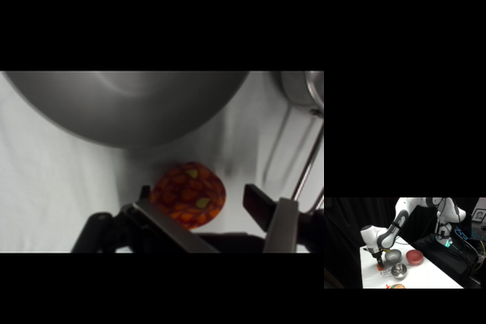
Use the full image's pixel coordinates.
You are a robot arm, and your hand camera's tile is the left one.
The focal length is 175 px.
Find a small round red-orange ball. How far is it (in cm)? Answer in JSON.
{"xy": [189, 195], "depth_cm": 15.3}
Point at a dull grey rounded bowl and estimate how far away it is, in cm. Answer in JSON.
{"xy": [130, 105], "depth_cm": 16.5}
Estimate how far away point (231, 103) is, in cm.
17.6
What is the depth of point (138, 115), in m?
0.16
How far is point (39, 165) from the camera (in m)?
0.19
